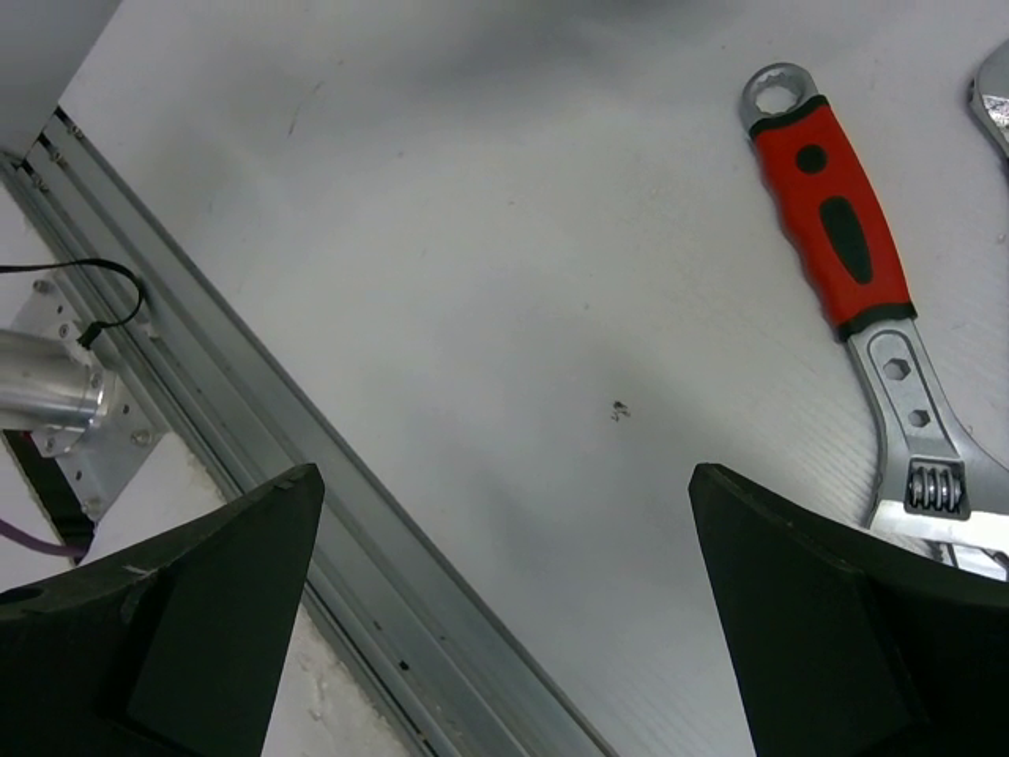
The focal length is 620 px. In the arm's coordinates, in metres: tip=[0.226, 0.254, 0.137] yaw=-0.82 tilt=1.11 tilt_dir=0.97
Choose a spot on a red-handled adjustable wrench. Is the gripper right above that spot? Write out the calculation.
Red-handled adjustable wrench: at (940, 488)
Going straight down, the gripper lands at: (641, 499)
Error right in the picture ≈ 0.115 m
Error up in the picture ≈ 0.000 m
Picture right, in the arm's axes = (cos(yaw), sin(yaw)) = (cos(-0.82), sin(-0.82)) = (0.682, -0.731)
Picture up, in the arm's axes = (-sin(yaw), cos(yaw)) = (0.731, 0.682)
Move = error right × picture right + error up × picture up = 0.115 × (0.682, -0.731) + 0.000 × (0.731, 0.682) = (0.078, -0.084) m
New position = tip + move = (0.226, 0.254) + (0.078, -0.084) = (0.304, 0.170) m
Length of the move = √(0.078² + (-0.084)²) = 0.115 m
Lined up (within 0.02 m)? 0.115 ≥ 0.02, so no
